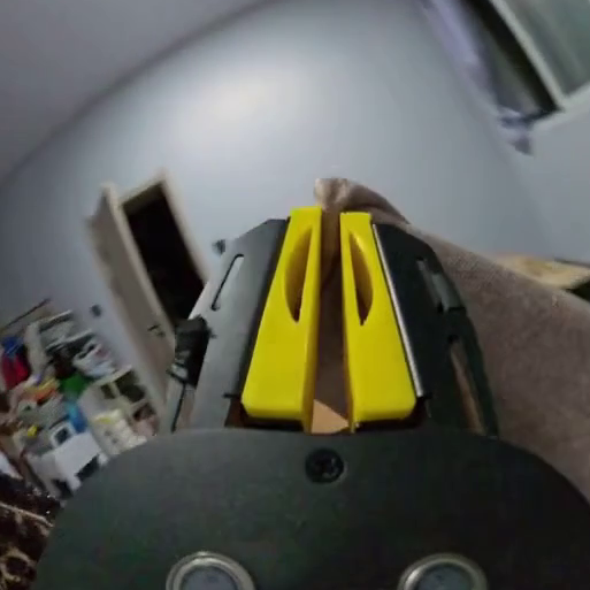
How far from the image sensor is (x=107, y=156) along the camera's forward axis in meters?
2.60

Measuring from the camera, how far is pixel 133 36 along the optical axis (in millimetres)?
1940

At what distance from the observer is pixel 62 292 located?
2918mm

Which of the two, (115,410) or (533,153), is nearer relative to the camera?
(533,153)

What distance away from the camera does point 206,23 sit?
2156 mm

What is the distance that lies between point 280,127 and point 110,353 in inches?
100.97

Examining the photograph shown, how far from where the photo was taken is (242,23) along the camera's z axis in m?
2.18

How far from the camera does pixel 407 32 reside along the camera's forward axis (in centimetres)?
202.2

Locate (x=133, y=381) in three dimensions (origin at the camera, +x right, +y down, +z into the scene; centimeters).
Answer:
(-150.1, 85.1, 282.7)

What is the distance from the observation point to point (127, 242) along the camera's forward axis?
7.460 feet

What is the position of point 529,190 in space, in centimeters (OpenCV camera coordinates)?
(196.4, -79.6, 213.3)

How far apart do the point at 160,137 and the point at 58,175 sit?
1.33m

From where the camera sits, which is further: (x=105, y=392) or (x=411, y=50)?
(x=105, y=392)

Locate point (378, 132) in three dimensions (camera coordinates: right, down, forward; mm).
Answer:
(659, -1266, 2255)

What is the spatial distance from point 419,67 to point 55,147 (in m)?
3.71

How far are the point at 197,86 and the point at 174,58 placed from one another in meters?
0.44

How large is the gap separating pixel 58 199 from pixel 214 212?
1.84m

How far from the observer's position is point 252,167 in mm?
2439

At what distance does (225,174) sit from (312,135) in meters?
0.78

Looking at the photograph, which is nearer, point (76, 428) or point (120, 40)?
point (120, 40)

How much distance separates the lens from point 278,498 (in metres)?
0.05
